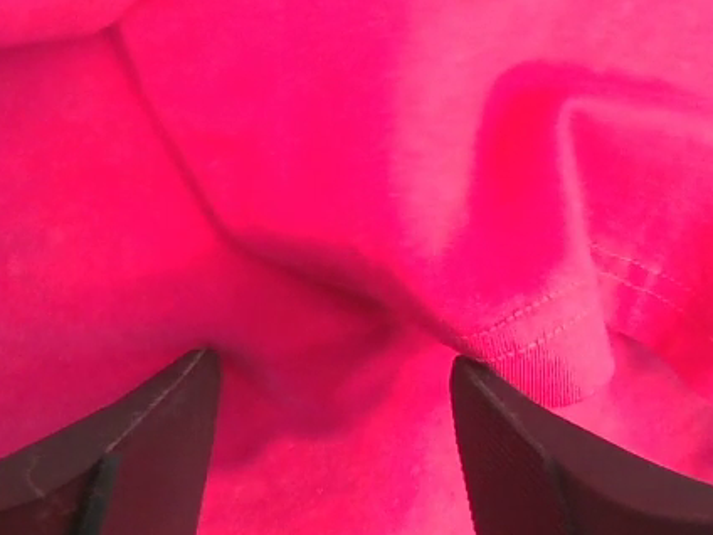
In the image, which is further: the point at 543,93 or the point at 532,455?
the point at 543,93

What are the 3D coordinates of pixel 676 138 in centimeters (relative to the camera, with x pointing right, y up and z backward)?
(7.4, 3.0, -15.6)

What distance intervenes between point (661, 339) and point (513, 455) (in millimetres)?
111

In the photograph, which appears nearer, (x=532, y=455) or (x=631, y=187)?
(x=532, y=455)

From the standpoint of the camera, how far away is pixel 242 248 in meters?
0.144

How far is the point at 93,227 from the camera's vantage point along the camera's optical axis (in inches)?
5.11

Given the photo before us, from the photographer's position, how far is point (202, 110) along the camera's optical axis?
129 millimetres

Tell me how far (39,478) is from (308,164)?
77 mm

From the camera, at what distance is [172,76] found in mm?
126

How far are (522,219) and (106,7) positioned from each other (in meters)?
0.091

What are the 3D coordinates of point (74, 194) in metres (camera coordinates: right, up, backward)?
(-0.055, 0.014, -0.127)

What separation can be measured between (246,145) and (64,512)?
81 mm

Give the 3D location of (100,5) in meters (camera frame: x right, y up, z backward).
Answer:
(-0.045, 0.046, -0.116)

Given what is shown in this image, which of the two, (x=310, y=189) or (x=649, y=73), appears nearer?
(x=310, y=189)

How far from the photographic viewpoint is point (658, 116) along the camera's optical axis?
15.4 centimetres

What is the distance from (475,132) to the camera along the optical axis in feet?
0.471

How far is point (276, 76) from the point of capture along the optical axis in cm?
12.9

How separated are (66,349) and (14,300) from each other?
1.4 centimetres

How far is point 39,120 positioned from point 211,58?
0.111 ft

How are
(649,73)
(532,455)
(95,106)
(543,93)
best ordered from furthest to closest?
(649,73) → (543,93) → (95,106) → (532,455)

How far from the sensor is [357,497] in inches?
6.87

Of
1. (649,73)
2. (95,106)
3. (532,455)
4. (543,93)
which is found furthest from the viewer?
(649,73)

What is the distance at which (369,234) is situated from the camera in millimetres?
130
